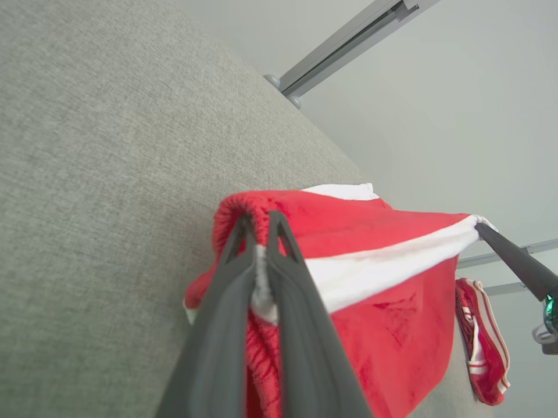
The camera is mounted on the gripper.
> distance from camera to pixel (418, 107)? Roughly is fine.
Maybe 0.62m.
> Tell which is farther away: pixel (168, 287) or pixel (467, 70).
Pixel (467, 70) is deeper.
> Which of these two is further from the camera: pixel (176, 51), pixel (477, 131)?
Pixel (477, 131) is further.
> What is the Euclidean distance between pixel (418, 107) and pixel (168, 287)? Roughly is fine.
Around 0.66m, point to point.
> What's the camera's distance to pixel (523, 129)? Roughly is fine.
0.65m from the camera.
